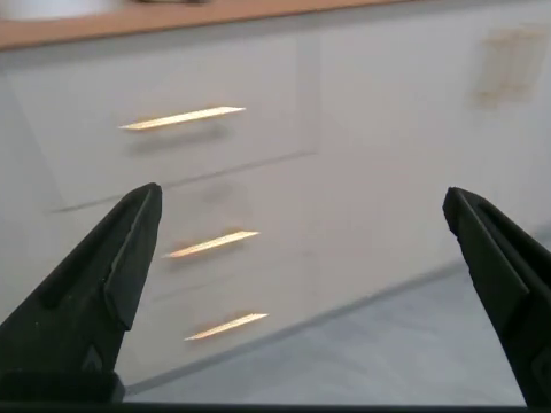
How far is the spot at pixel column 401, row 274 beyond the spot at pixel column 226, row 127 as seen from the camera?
The front-to-back separation from the spot at pixel column 226, row 127 back to the spot at pixel column 401, row 274 is 0.453m.
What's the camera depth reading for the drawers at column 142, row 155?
The camera is separated from the drawers at column 142, row 155 by 0.556m.
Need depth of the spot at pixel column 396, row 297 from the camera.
The picture puts the spot at pixel column 396, row 297 at a depth of 1.059m.
